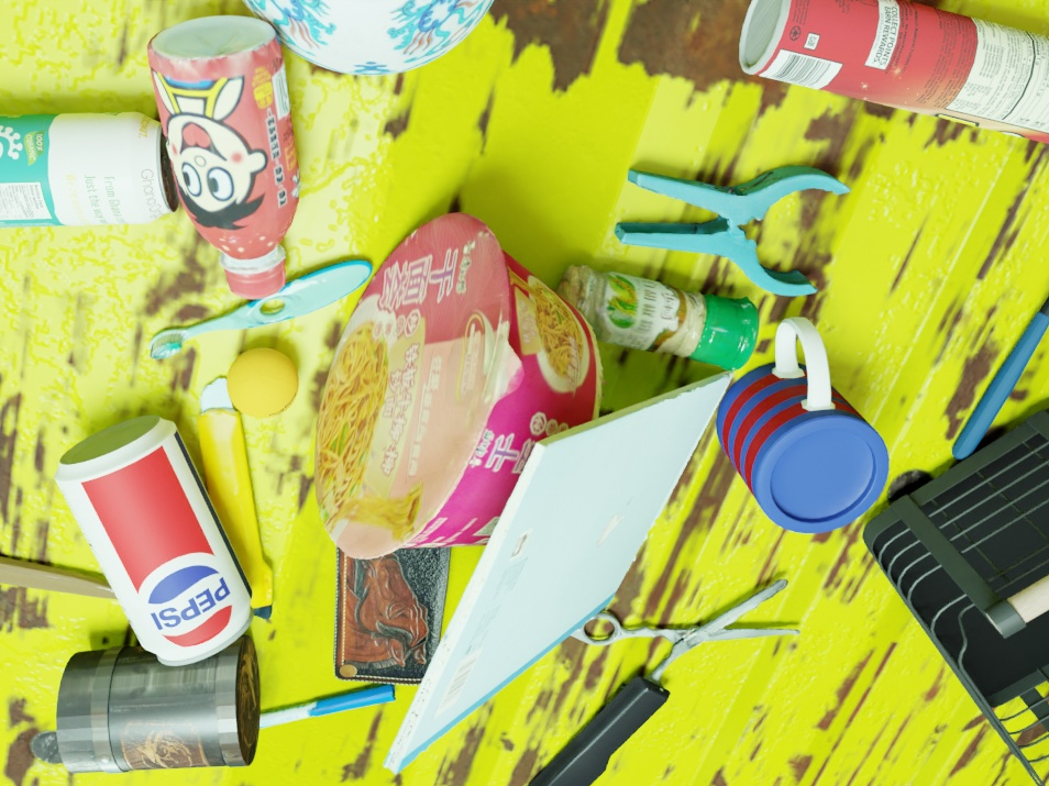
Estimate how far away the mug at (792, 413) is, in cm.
58.0
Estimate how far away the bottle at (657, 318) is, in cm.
56.6
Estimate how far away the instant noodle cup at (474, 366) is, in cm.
51.9
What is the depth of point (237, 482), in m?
0.60
